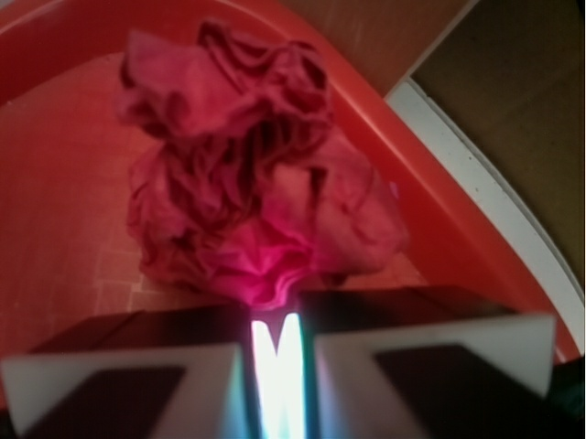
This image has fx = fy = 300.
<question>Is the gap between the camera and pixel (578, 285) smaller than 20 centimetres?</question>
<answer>Yes.</answer>
